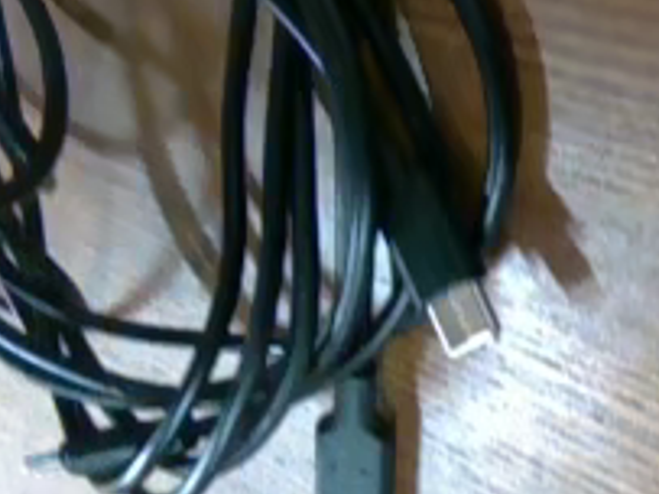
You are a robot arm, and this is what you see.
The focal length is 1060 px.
how far apart the spot at [391, 391] and the spot at [563, 346]
Use millimeters. Number only. Answer: 41
What's farther from the viewpoint: the spot at [202, 177] or the spot at [498, 235]? Answer: spot at [202, 177]
What's the camera's distance to the spot at [563, 346]? Use millimeters. Number only. Answer: 136
So which is further, the spot at [595, 128] or the spot at [245, 362]? Answer: spot at [245, 362]
Distance of the spot at [391, 391] from the lens? Use millimeters. Number only. Answer: 170
